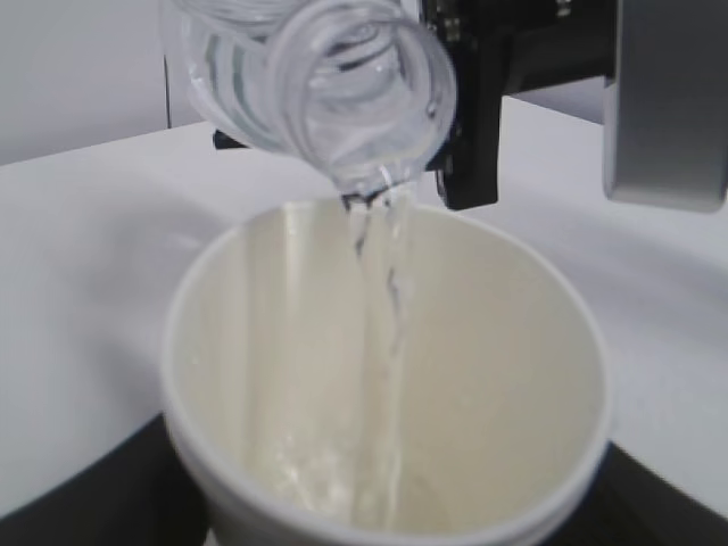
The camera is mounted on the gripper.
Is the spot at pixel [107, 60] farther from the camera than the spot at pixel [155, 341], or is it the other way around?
the spot at pixel [107, 60]
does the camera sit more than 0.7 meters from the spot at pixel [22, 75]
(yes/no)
no
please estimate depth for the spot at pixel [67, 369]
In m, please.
about 0.212 meters
